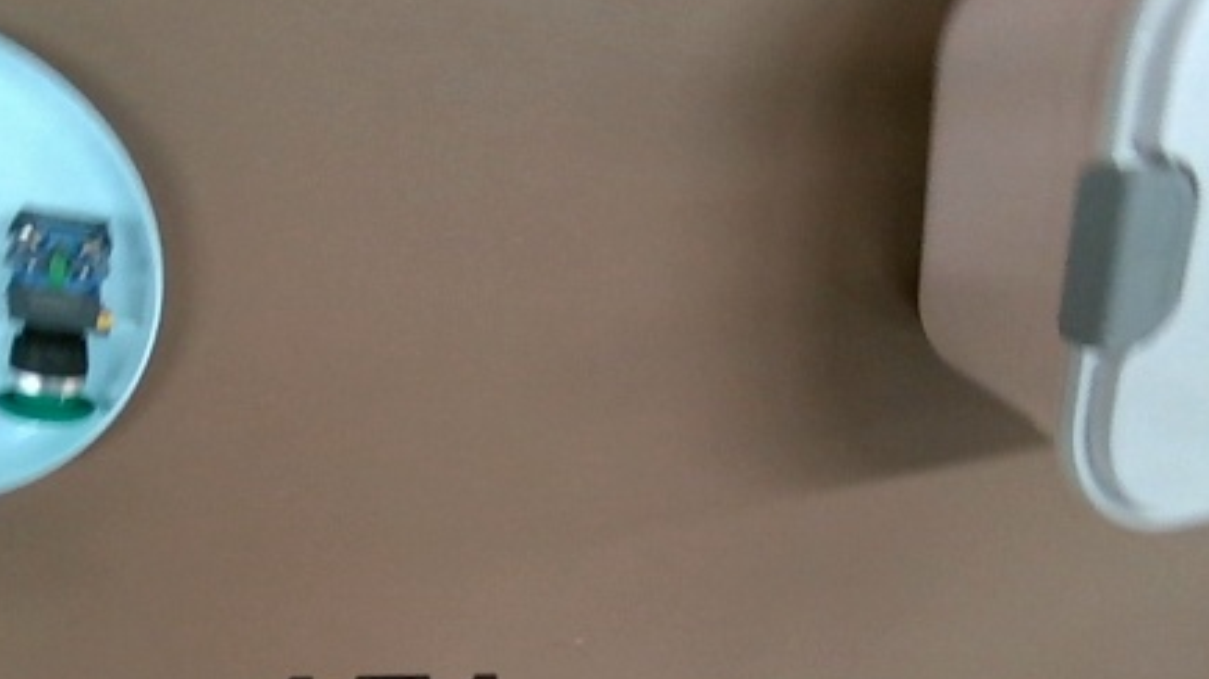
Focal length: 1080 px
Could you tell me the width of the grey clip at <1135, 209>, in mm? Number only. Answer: 37
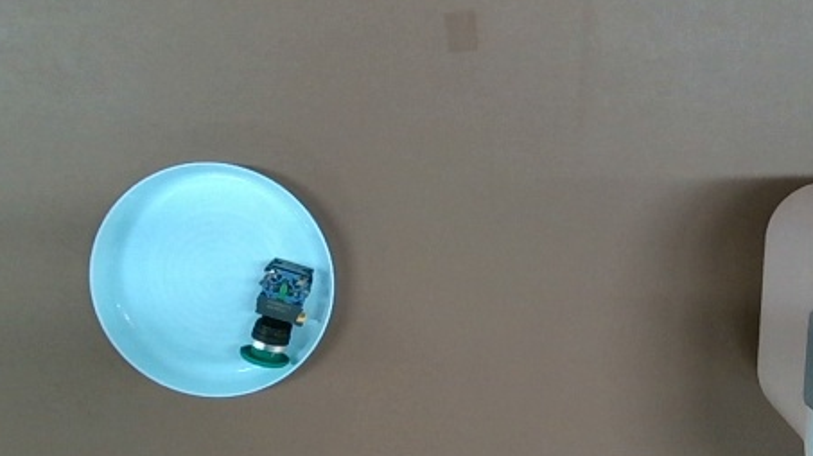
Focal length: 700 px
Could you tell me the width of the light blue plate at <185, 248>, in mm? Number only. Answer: 185
